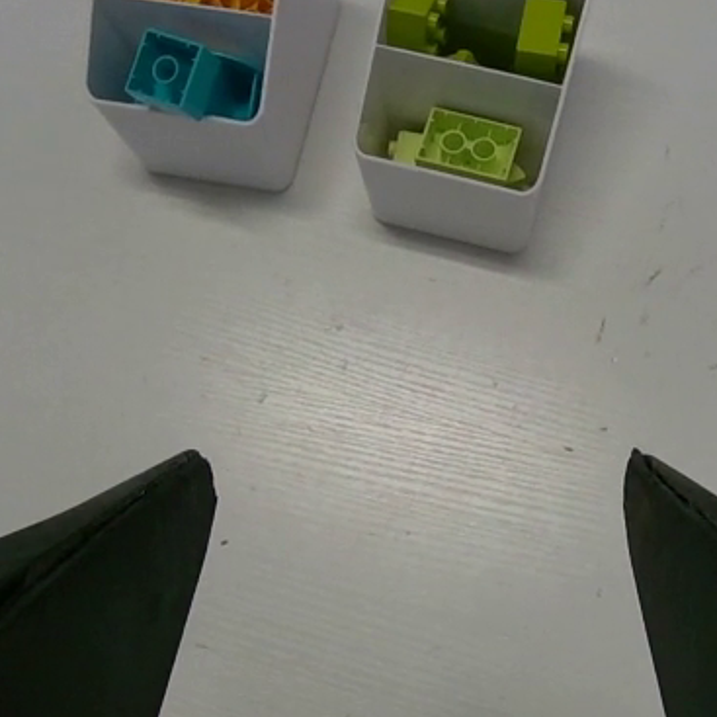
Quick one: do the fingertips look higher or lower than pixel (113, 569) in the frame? In the frame, the fingertips appear higher than pixel (113, 569).
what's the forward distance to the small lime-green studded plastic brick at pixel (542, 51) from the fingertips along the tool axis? 260 millimetres from the fingertips.
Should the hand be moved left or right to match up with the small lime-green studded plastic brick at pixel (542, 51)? Easy: right.
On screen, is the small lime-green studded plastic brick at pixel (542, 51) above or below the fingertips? In the photo, the small lime-green studded plastic brick at pixel (542, 51) is above the fingertips.
